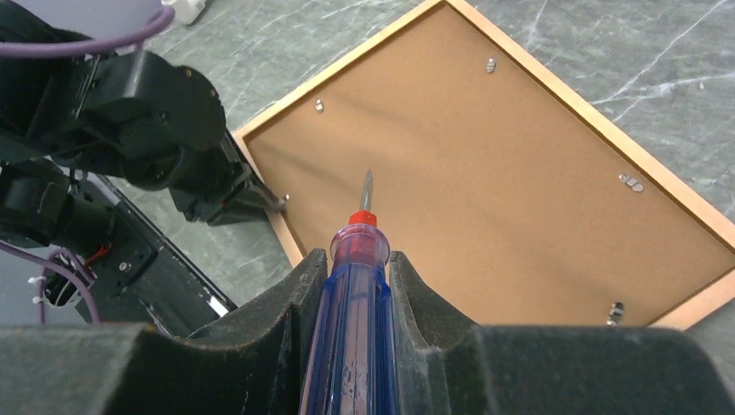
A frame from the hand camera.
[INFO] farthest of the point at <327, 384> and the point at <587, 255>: the point at <587, 255>
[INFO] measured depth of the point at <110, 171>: 11 inches
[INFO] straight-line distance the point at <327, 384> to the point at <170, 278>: 17 inches
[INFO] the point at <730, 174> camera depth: 13 inches
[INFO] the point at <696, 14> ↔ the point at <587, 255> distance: 11 inches
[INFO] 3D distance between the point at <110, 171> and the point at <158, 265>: 9 inches
